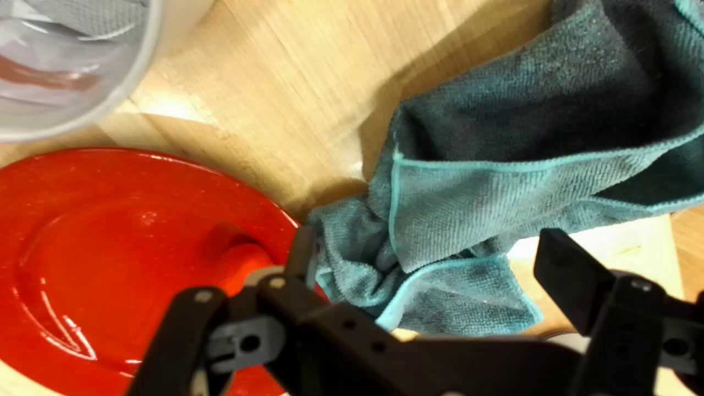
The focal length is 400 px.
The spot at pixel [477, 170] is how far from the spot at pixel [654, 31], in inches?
Around 4.0 in
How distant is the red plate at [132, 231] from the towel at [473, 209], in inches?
Around 8.7 in
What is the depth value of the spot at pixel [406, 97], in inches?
Around 9.2 in
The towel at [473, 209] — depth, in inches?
Around 7.5 in
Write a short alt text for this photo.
A robot gripper hovers over a wooden surface holding a crumpled teal cloth, a shiny red plate and a pale container.
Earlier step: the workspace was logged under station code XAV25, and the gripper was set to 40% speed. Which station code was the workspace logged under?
The workspace was logged under station code XAV25.
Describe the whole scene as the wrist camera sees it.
A black gripper reaches in from the bottom of the view above a light wooden surface. A rumpled blue-green cloth lies on the right, and a glossy red plate sits on the left. Part of a pale round container shows in the upper left corner.
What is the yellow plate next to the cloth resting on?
The plate is actually red, and it rests on a light wooden surface.
